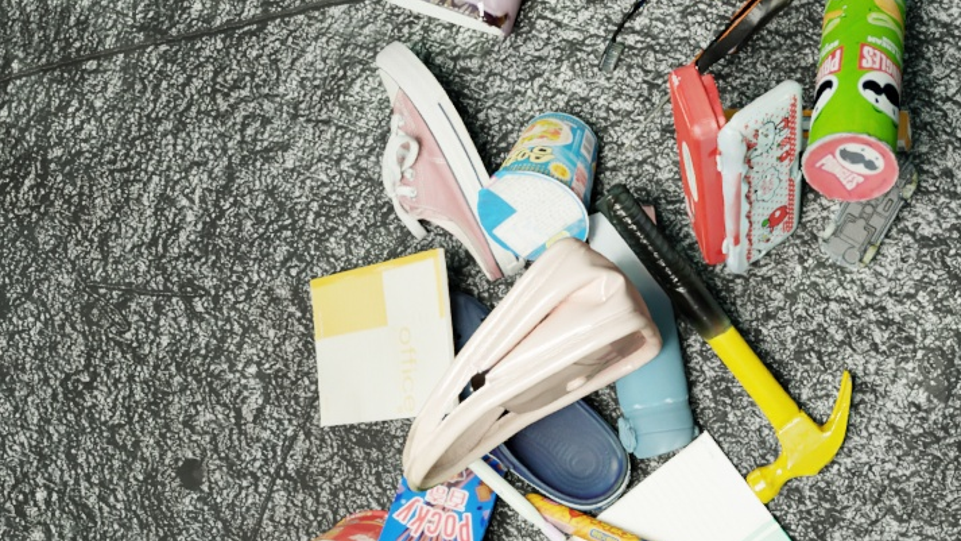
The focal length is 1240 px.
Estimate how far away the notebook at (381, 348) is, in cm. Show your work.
Opposite edges: (385, 261), (384, 420)
Real size across the view ~ 14.6 cm
Size in the image = sqrt((385 - 384)**2 + (420 - 261)**2) = 159 px
Depth = focal length * real size / size in the image = 1240 * 14.6 / 159 = 113.9 cm
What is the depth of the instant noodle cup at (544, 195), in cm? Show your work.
Opposite edges: (535, 117), (535, 259)
Real size across the view ~ 12.5 cm
Size in the image = 259 - 117 = 142 px
Depth = focal length * real size / size in the image = 1240 * 12.5 / 142 = 109.2 cm
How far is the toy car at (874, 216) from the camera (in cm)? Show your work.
Opposite edges: (905, 155), (837, 264)
Real size across the view ~ 11.0 cm
Size in the image = sqrt((905 - 837)**2 + (264 - 155)**2) = 128 px
Depth = focal length * real size / size in the image = 1240 * 11.0 / 128 = 106.6 cm
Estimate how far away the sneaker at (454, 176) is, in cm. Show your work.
Opposite edges: (388, 44), (493, 280)
Real size across the view ~ 23.5 cm
Size in the image = sqrt((493 - 388)**2 + (280 - 44)**2) = 258 px
Depth = focal length * real size / size in the image = 1240 * 23.5 / 258 = 112.9 cm
